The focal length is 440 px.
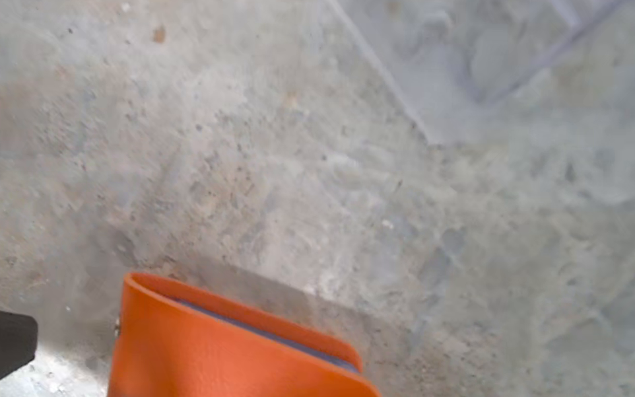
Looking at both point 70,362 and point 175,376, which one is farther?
point 70,362

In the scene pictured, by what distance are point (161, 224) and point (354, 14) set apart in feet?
0.226

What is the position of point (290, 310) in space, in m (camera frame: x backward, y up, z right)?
(-0.120, -0.029, -0.008)

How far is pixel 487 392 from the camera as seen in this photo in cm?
11.3

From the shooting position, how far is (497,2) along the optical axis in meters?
0.110

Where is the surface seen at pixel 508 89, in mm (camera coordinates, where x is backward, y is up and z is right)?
(-110, 19, 37)

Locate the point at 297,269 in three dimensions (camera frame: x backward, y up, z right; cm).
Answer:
(-11.9, -1.8, -0.6)

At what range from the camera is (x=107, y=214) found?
0.128 m

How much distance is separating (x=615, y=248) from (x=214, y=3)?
103 millimetres

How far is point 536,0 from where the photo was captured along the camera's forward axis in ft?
0.357

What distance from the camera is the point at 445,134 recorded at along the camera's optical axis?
0.369 feet

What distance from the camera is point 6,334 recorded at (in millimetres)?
115

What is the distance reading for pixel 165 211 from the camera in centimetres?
12.5

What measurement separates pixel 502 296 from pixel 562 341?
1.5 cm

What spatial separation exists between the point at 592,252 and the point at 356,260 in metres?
0.047

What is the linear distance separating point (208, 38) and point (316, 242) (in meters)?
0.056

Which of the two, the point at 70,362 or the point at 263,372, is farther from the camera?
the point at 70,362

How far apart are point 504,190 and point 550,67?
0.075ft

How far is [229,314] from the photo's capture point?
119 millimetres

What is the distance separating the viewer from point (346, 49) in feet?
0.377

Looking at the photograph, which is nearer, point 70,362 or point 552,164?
point 552,164
